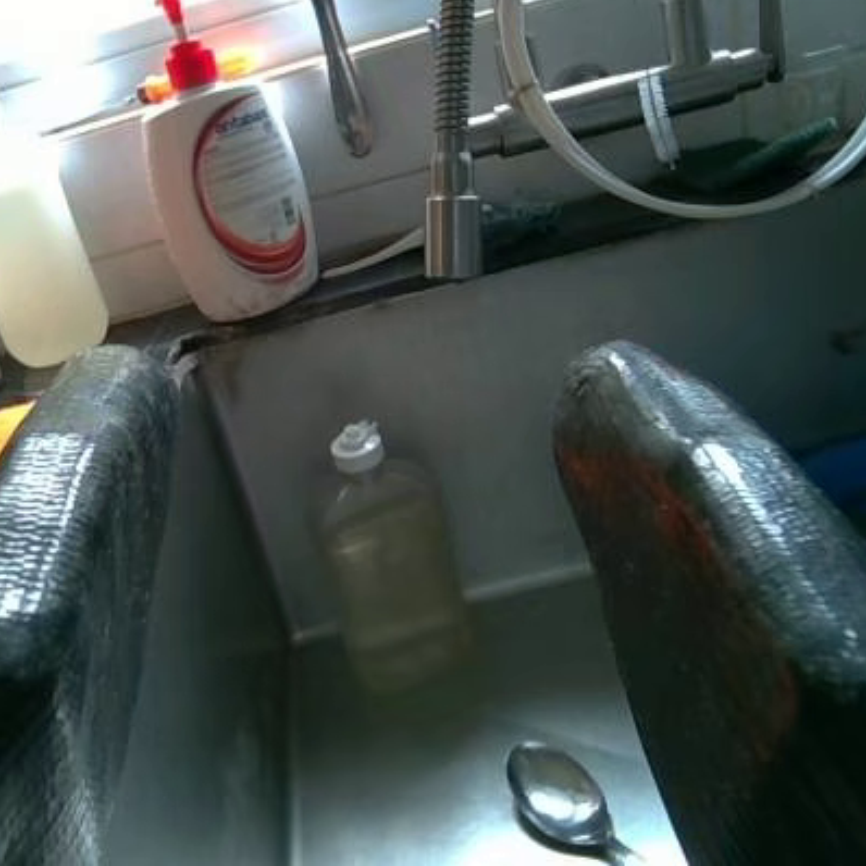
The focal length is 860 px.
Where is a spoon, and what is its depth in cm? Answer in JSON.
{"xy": [562, 795], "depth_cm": 42.4}
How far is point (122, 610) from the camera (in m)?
0.073
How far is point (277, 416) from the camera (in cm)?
53.4
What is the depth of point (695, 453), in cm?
7.1
